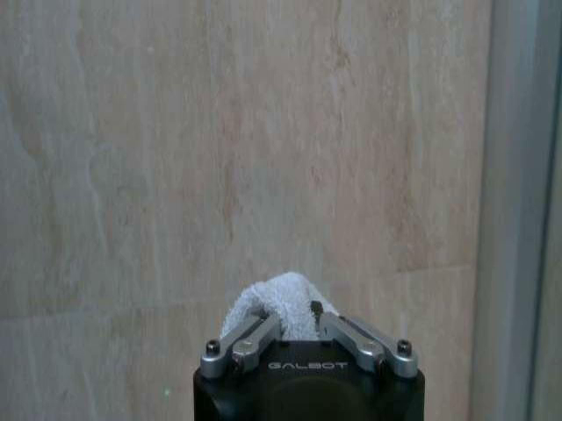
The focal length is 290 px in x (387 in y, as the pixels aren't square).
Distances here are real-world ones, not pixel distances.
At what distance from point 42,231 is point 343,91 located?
0.873 ft

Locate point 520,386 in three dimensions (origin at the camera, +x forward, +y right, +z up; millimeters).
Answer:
(247, 205, -112)

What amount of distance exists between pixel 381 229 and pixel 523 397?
0.540ft

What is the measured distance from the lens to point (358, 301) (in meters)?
0.26

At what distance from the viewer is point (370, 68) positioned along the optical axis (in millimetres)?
234

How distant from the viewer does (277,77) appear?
0.755ft

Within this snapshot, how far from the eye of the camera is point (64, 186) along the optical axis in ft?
0.76

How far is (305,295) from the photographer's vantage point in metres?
0.18

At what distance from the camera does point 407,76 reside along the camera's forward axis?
237mm

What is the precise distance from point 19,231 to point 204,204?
0.504ft

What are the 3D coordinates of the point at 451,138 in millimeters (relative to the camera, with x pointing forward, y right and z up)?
(247, 146, 50)

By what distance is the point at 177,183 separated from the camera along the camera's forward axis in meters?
0.24

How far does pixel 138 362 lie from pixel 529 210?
1.145 ft

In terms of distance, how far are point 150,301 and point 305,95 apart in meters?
0.19

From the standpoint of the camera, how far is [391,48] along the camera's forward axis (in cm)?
23.3

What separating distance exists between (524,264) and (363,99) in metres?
0.17

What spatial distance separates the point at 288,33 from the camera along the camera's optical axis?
0.23m

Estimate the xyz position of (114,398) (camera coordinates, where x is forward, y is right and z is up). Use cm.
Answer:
(26.4, -15.9, -12.9)
